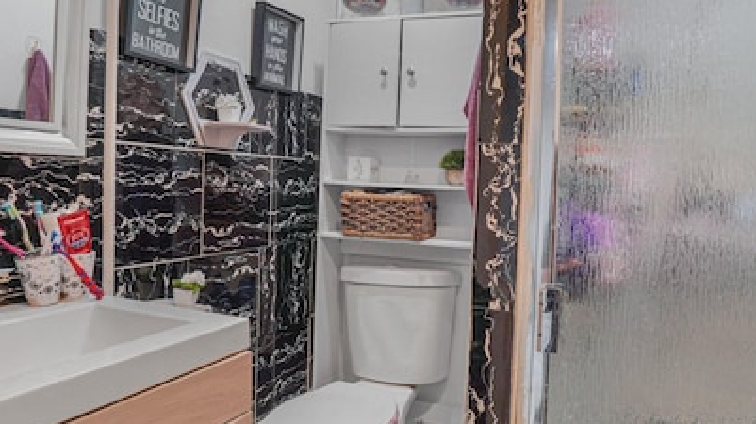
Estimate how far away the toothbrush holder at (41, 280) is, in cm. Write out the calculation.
Opposite edges: (38, 254), (38, 307)
Real span ≈ 11.7 cm
Span in pixels = 307 − 254 = 53 px
Focal length ≈ 550 px
Depth = focal length × real span / span in pixels = 550 × 11.7 / 53 = 121.4 cm
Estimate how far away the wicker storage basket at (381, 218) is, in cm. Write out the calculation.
Opposite edges: (339, 212), (436, 215)
Real span ≈ 38.5 cm
Span in pixels = √((436 − 339)² + (215 − 212)²) = 97 px
Depth = focal length × real span / span in pixels = 550 × 38.5 / 97 = 218.3 cm
